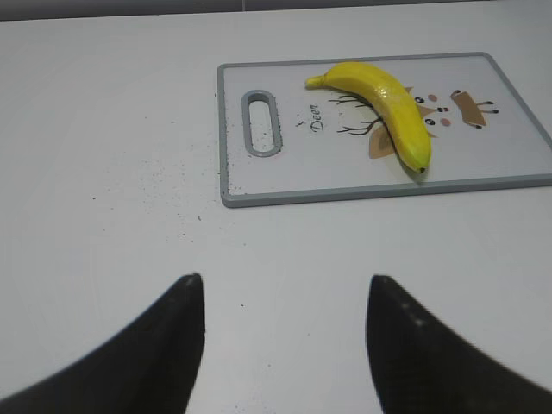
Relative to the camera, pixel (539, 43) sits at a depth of 57.1 cm.
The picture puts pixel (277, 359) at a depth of 32.1 cm.
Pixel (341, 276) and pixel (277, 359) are 8.8 cm apart.
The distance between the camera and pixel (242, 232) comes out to 39.2 cm.
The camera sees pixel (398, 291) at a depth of 10.6 cm.
